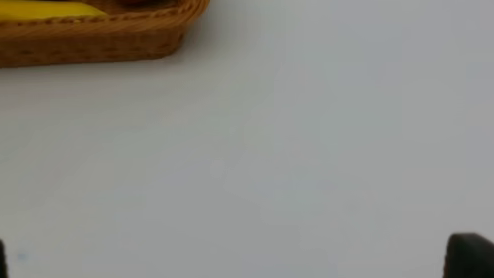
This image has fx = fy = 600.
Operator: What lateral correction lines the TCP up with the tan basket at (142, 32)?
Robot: I'd say 5.7 centimetres left.
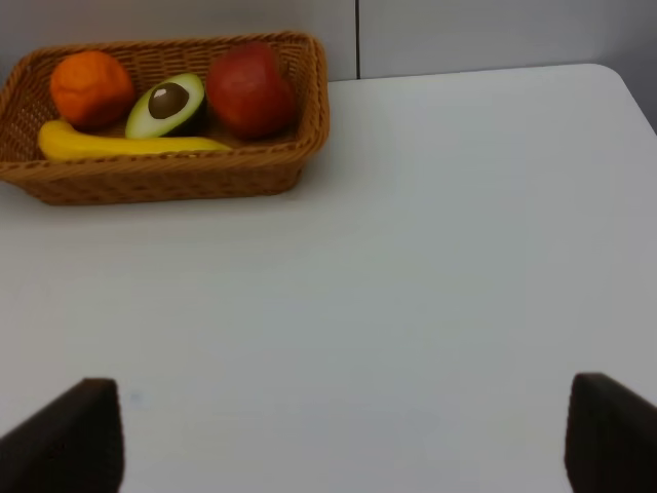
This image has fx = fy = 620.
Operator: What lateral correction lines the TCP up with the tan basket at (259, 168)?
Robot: I'd say 5.7 centimetres left.
